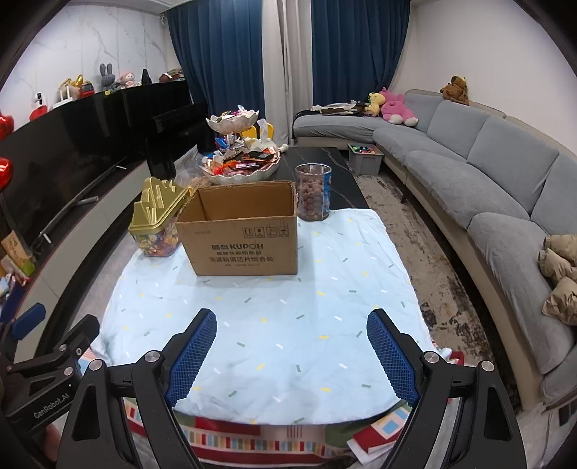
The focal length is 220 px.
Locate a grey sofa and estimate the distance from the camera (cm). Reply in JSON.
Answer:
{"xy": [468, 173], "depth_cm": 91.0}

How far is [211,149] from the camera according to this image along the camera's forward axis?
2523 mm

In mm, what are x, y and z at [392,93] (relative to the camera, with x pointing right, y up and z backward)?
(1310, 2011, -2148)

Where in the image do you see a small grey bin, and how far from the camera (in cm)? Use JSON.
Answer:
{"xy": [364, 158], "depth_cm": 170.0}

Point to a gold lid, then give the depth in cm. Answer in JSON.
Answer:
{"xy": [156, 224], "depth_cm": 47.6}

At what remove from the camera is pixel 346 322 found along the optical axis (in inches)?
15.03

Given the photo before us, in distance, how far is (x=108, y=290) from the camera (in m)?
0.961

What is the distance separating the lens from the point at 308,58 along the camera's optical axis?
1.945 meters

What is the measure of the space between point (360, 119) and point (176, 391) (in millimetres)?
2308

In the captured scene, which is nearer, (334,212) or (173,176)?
(334,212)

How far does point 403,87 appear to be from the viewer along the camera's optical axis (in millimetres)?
2085

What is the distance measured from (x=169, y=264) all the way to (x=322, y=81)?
106.78 inches

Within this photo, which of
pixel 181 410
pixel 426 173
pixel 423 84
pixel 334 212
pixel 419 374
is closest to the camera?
pixel 419 374

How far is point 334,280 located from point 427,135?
6.713ft

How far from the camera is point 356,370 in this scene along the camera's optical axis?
310 mm

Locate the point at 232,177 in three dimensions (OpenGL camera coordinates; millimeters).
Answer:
(-184, 218, -642)

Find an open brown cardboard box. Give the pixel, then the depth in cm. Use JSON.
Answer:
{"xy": [245, 235], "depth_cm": 39.7}

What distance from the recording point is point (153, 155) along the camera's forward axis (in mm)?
1567

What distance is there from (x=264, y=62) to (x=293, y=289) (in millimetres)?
2711

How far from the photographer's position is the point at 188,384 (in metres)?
0.076

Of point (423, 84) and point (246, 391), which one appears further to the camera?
point (423, 84)
